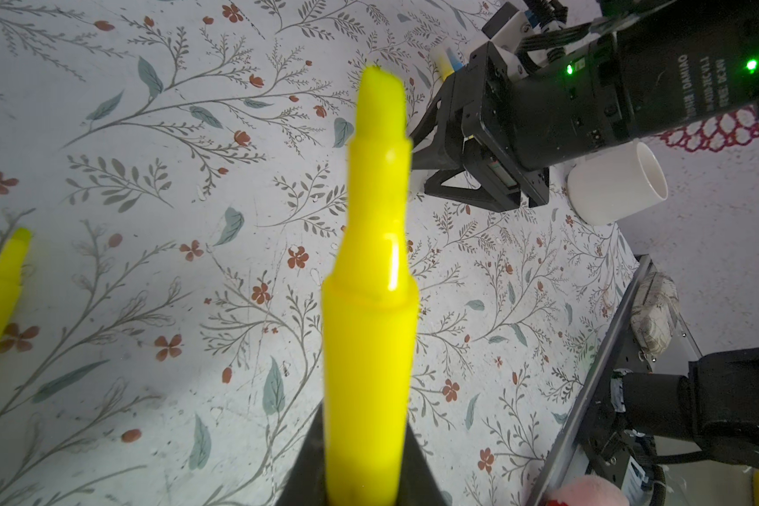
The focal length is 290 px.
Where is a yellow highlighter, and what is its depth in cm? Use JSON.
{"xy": [388, 288], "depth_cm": 4.8}
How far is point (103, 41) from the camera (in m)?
0.187
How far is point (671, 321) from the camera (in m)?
0.435
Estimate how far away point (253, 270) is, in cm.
19.5
